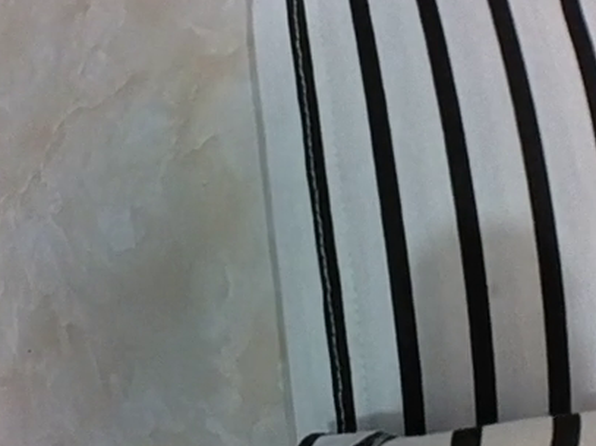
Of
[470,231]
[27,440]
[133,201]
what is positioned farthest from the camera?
[27,440]

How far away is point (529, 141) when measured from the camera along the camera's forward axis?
0.11 m

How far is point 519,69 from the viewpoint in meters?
0.11

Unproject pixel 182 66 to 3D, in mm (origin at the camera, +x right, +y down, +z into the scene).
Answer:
(-38, -52, 158)

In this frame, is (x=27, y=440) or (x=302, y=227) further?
(x=27, y=440)

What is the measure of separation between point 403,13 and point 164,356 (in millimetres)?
126

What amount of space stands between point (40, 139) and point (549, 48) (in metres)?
0.19

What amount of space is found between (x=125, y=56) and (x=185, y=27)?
28mm

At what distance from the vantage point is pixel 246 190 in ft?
0.47

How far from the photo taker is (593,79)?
10.3 centimetres

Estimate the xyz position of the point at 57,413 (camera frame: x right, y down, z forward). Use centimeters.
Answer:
(-9.9, 7.6, 17.7)

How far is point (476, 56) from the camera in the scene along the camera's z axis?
0.382ft

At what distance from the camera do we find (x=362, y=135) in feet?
0.42

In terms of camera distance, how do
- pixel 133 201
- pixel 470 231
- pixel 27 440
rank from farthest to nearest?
1. pixel 27 440
2. pixel 133 201
3. pixel 470 231

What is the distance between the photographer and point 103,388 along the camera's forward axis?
16.6cm

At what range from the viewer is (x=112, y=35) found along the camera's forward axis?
6.87 inches

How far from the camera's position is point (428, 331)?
11.8 cm

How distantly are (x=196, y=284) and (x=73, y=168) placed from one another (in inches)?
2.88

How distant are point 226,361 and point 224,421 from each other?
1.9cm

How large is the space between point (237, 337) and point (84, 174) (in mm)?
87

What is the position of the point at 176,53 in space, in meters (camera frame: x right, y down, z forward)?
(-0.041, -0.058, 0.159)

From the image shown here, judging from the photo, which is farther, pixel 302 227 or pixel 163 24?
pixel 163 24

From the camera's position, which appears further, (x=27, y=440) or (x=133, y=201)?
(x=27, y=440)
